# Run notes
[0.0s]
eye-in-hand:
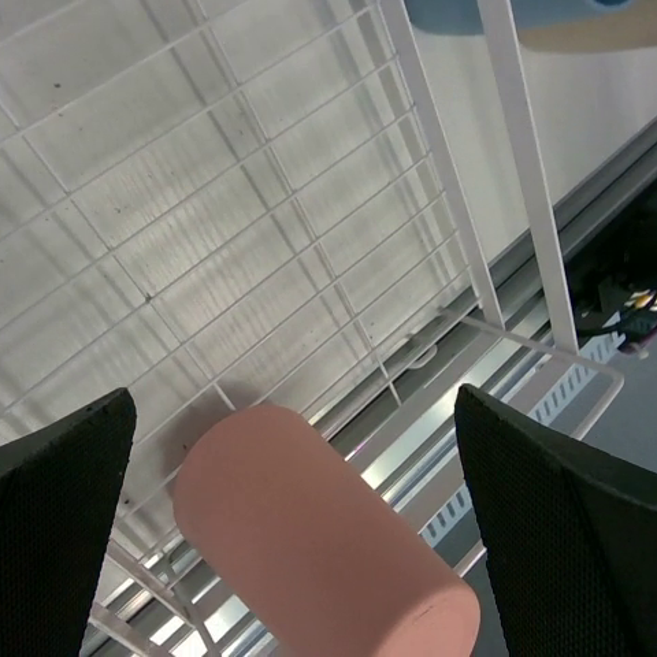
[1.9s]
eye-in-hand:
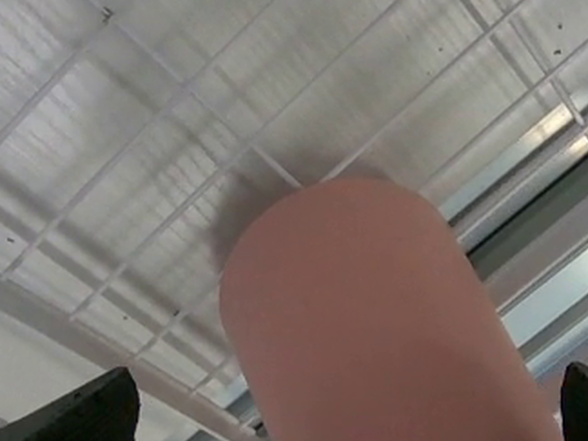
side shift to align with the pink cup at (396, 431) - 1.2cm to the right
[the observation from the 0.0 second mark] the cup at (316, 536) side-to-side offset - 1.0cm to the right
